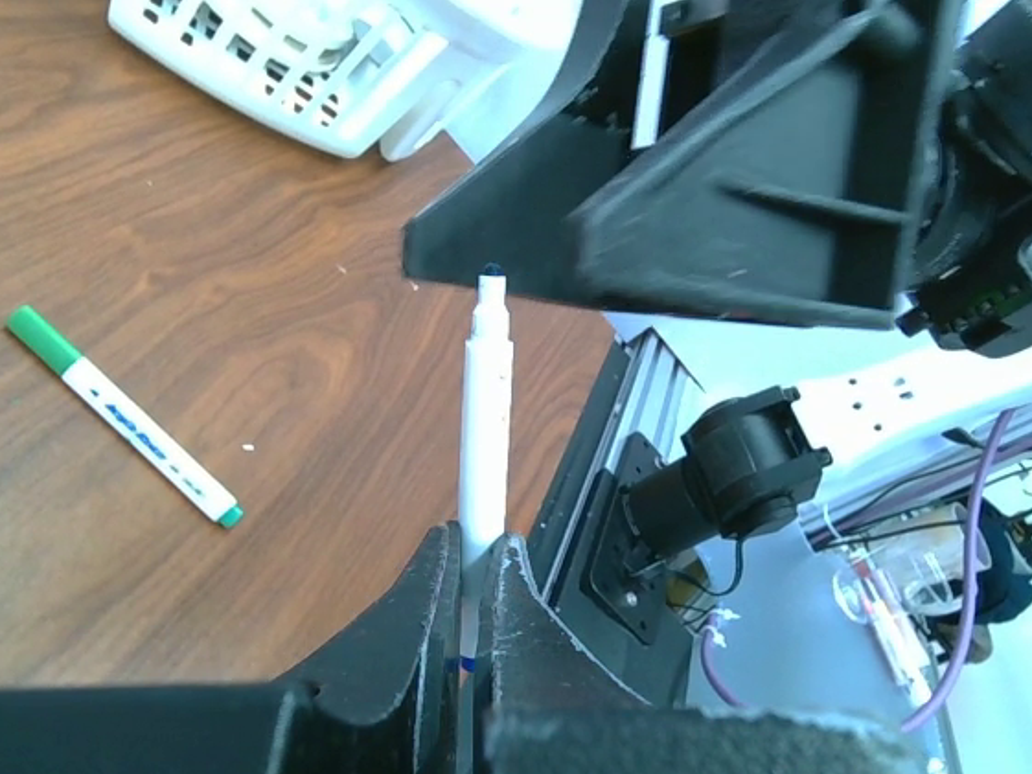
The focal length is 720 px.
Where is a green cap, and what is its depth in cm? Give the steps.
Position in the image: (32, 330)
Edges: (14, 312), (70, 365)
Apparent size = √((70 - 14)² + (365 - 312)²) = 77 px
True size ≈ 3.0 cm
Distance = focal length × true size / apparent size = 720 × 3.0 / 77 = 28.1 cm
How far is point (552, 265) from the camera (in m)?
0.192
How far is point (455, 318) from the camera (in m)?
0.533
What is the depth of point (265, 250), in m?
0.422
